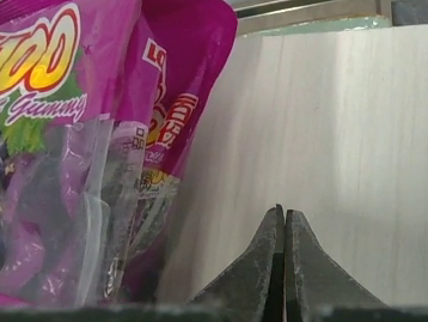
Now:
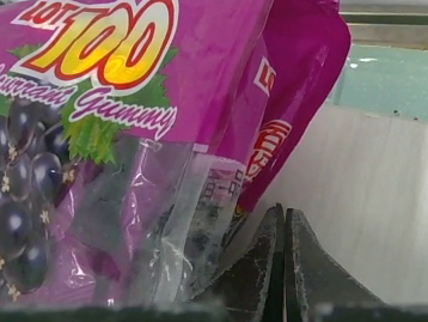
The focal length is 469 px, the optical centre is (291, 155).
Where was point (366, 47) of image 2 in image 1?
[297, 26]
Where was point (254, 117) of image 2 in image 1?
moved
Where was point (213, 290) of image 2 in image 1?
on the gripper
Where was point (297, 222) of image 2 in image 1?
on the gripper
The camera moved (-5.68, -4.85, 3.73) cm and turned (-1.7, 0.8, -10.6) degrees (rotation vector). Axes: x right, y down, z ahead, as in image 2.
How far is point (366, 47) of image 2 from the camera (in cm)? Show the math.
Match in image 1: (297, 26)
Lens distortion: small
Corrected for the turn = (297, 26) rotated by (1.7, -0.8, 10.6) degrees = (316, 14)
Shift in x = 316 - 366 = -50 px
Pixels from centre = 316 - 291 = 25 px
Depth = (focal length · move right - pixels from centre · move ahead) / shift = (469 · (-5.68) - 25 · 3.73) / (-50) = (-2663.92 - 93.25) / (-50) = -2757.17 / (-50) = 55.1 cm
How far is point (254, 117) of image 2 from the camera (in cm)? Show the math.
Match in image 1: it moved, so can't triangulate
Estimated depth ≈ 12.6 cm
